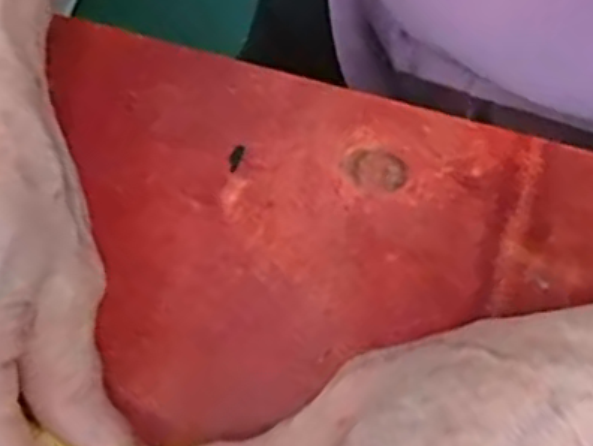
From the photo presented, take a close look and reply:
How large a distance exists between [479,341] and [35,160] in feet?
0.394

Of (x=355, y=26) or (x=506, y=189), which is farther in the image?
(x=355, y=26)

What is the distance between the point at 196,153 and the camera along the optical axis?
28.2 cm

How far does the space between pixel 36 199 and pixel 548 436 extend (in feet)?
0.442

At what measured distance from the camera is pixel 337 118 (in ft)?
0.913

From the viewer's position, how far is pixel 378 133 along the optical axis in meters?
0.276

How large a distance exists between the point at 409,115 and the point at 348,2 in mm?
145

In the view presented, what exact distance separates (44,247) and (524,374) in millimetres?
120

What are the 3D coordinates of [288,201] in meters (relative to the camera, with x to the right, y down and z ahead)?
(-0.002, -0.007, 0.277)

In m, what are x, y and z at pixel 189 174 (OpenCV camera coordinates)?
(-0.035, -0.016, 0.281)

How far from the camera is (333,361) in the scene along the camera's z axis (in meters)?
0.263

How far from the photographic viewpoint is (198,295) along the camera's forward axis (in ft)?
0.903

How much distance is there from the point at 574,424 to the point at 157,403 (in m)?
0.132

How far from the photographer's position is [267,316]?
0.271m

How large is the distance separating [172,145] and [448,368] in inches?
4.97

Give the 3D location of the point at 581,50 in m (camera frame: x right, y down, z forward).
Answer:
(0.100, -0.060, 0.284)

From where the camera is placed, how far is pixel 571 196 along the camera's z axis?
0.875ft

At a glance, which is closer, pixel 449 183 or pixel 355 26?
pixel 449 183

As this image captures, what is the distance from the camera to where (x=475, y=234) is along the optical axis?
0.265 metres

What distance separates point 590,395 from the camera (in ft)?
0.626
